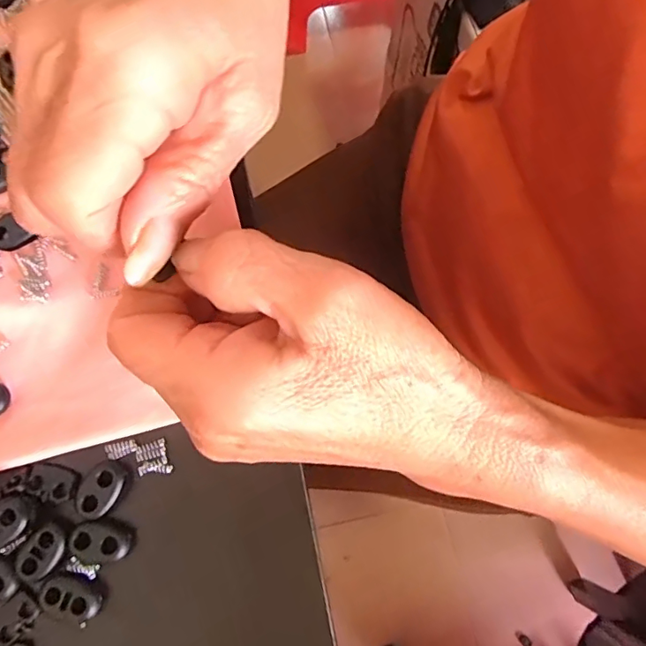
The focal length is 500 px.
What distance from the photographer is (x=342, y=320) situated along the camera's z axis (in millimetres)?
133

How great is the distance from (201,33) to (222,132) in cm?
2.6

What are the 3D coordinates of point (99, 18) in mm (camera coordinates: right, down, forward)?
(-51, -70, 115)

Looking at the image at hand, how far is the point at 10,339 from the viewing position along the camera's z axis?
210 mm

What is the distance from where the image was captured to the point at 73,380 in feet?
0.67

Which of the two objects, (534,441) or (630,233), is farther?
(630,233)

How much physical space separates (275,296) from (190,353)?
28 millimetres

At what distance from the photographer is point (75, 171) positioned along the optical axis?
0.13 metres

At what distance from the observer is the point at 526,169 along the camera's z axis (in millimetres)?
254

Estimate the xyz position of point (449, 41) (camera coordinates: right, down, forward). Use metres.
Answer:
(0.157, -0.348, 0.616)

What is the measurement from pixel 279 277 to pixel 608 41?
16.7 centimetres

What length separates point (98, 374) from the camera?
0.670 feet

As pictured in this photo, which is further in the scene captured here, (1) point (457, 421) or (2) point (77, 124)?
(1) point (457, 421)

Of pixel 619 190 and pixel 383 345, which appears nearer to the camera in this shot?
pixel 383 345

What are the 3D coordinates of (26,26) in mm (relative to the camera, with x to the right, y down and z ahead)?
(-75, -75, 127)

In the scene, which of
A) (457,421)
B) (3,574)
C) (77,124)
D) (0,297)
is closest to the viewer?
(77,124)

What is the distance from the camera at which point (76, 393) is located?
7.99 inches

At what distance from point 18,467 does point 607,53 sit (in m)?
0.28

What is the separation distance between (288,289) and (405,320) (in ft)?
0.11

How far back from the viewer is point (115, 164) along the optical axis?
12.9 cm

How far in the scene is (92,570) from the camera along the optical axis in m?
0.19

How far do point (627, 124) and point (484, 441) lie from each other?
14.0cm

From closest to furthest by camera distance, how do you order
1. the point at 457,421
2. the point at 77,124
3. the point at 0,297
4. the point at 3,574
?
the point at 77,124 < the point at 457,421 < the point at 3,574 < the point at 0,297
